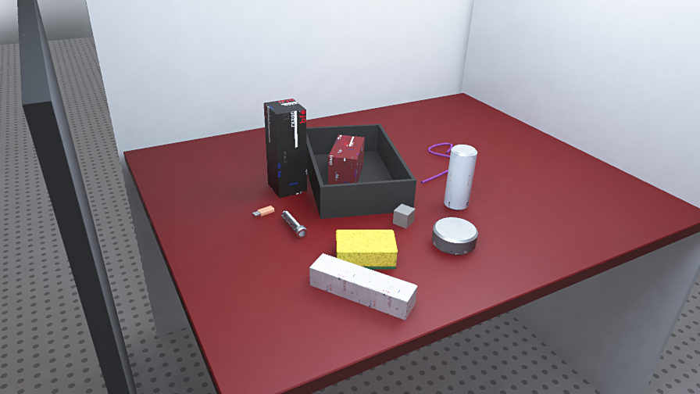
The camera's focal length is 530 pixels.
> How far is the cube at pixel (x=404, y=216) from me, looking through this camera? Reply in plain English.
From where the picture was taken, the cube at pixel (x=404, y=216) is about 1058 millimeters away.
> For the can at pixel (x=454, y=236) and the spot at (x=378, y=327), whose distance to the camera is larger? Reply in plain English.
Comparing how far the can at pixel (x=454, y=236) and the spot at (x=378, y=327) are from the camera, the farther is the can at pixel (x=454, y=236).
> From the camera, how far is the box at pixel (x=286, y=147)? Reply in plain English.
From the lens, the box at pixel (x=286, y=147) is about 1102 millimeters away.
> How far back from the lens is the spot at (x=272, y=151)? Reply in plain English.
From the viewpoint of this photo, the spot at (x=272, y=151) is 1125 millimeters away.
